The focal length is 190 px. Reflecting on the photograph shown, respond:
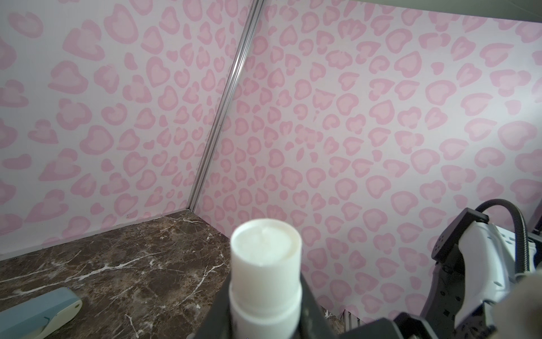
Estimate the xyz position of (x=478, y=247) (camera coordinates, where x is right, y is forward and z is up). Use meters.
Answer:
(0.334, 0.294, -0.113)

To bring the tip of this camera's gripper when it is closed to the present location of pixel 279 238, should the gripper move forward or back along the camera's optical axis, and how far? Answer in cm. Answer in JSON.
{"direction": "back", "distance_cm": 3.1}

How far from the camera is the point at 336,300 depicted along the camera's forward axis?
674 millimetres

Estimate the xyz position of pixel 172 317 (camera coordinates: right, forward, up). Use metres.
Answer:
(-0.197, 0.412, -0.301)

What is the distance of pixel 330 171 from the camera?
2.247 feet

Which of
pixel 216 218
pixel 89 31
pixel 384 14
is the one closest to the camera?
pixel 89 31

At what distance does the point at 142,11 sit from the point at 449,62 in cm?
86.0

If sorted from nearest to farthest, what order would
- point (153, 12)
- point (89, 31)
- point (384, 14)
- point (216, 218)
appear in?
1. point (89, 31)
2. point (153, 12)
3. point (384, 14)
4. point (216, 218)

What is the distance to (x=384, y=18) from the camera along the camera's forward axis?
0.626 meters

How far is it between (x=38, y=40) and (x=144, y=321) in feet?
1.764

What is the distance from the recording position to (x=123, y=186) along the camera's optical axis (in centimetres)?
58.5

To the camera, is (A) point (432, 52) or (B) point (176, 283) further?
(A) point (432, 52)

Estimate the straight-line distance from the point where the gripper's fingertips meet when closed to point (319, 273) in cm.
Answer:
70.7

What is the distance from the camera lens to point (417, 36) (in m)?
0.593

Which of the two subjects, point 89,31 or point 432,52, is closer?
point 89,31

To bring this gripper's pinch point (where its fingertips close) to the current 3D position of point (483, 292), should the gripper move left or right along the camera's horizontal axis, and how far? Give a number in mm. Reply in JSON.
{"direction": "right", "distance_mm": 283}

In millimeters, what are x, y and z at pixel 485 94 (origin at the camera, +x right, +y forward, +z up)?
(623, 532, 195)

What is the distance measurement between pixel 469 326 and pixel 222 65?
0.854 metres

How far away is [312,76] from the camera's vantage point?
708 mm

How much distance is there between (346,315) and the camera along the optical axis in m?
0.638

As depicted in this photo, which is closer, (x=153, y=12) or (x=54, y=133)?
(x=54, y=133)

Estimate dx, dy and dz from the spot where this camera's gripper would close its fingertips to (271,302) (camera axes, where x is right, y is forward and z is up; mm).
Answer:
(3, -37, 13)

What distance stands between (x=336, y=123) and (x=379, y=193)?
0.266 metres

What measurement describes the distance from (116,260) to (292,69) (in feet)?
2.605

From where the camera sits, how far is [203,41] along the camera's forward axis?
641 millimetres

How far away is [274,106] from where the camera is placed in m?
0.763

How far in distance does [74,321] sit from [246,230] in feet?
1.612
